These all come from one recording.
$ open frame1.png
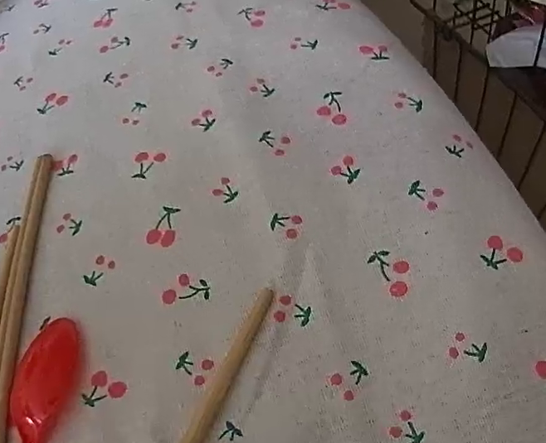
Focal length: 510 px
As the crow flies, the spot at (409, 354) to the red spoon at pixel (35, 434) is 13.3 cm.
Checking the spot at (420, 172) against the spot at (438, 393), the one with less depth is the spot at (438, 393).
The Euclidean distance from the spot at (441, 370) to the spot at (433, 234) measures 4.8 cm.
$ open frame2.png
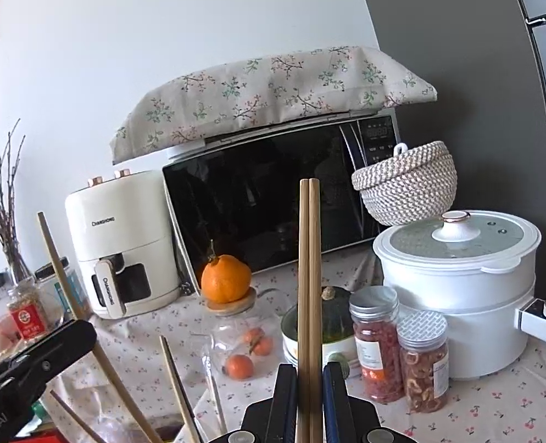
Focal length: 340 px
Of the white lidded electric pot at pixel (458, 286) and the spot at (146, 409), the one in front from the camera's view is the white lidded electric pot at pixel (458, 286).
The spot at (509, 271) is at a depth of 28.1 cm.
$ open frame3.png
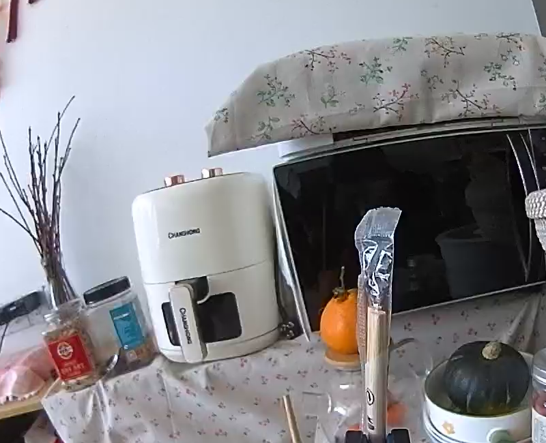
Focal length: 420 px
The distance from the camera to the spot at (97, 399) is 65.1 cm.
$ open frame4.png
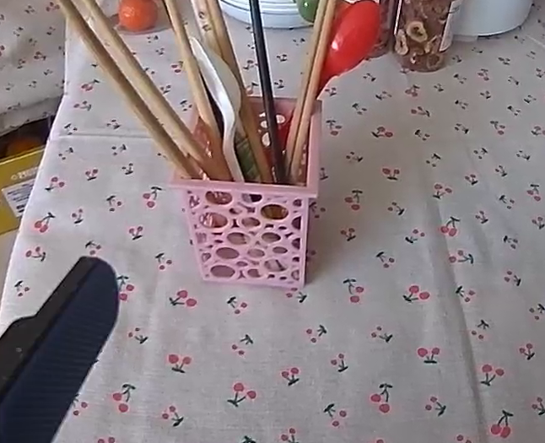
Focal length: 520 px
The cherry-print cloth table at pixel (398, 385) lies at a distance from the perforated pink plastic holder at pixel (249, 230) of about 12.7 cm.
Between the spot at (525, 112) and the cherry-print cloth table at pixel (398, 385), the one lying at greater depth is the spot at (525, 112).
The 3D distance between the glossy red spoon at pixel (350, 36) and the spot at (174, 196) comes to 18.1 cm.
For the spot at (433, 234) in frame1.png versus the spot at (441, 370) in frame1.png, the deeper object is the spot at (433, 234) in frame1.png.
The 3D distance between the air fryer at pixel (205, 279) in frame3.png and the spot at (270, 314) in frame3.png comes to 12.4 cm.
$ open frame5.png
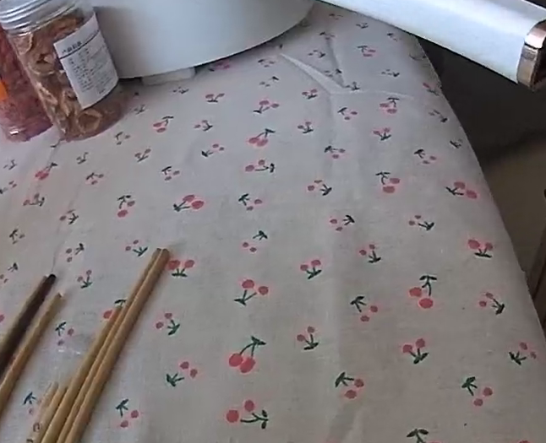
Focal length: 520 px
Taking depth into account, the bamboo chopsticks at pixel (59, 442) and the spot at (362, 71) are 30.5 cm apart.
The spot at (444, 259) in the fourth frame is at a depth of 34.6 cm.
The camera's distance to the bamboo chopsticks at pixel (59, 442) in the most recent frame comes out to 20.0 cm.
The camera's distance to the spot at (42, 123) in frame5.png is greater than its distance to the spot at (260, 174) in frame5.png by 7.9 cm.
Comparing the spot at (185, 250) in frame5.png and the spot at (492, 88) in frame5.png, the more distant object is the spot at (492, 88) in frame5.png.
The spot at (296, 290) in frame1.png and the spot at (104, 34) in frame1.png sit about 18.5 cm from each other.
